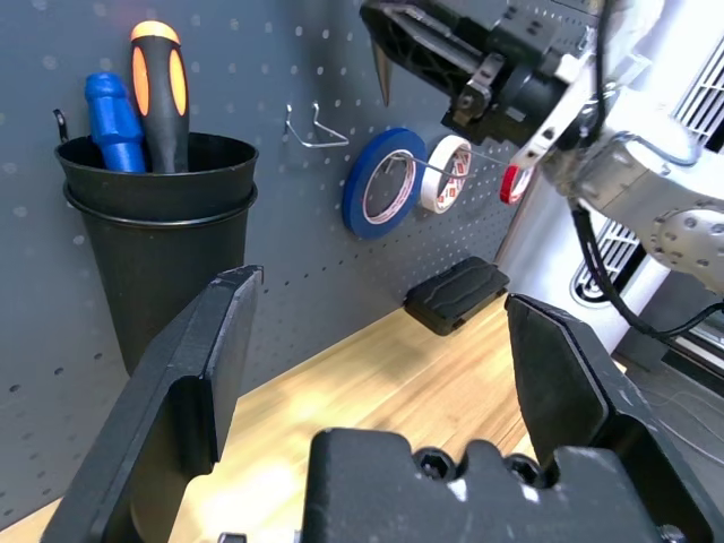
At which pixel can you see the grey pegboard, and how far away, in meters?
(284,55), 0.293 meters

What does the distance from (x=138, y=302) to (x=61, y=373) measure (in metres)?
0.11

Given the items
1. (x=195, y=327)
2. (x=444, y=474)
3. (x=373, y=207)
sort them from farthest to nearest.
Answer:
(x=373, y=207), (x=195, y=327), (x=444, y=474)

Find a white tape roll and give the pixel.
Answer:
(448, 174)

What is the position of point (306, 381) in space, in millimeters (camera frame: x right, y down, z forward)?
(-58, 121, 518)

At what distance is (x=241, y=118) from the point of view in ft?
0.96

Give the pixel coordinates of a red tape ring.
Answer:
(517,184)

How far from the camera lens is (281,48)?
11.36 inches

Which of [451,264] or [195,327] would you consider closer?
[195,327]

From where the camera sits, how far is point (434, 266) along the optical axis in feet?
2.14

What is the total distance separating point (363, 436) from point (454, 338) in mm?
571

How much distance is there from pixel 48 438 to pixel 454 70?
0.35m

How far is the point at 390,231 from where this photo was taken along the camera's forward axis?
503 millimetres

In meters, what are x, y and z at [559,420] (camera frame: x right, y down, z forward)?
(0.044, 0.030, 0.094)

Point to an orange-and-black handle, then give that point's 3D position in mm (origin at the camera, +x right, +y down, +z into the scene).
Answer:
[160, 92], at (-94, -90, 213)

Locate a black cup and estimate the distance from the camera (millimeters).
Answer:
(157,249), 202 millimeters

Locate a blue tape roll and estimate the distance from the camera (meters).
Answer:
[386,184], 0.445 meters

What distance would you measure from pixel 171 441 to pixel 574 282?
41.71 inches

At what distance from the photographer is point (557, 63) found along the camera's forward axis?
24.4 centimetres

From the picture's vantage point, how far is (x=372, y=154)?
15.70 inches

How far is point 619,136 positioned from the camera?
25.5 centimetres

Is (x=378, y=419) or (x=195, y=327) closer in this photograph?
(x=195, y=327)

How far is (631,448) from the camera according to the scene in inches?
3.08
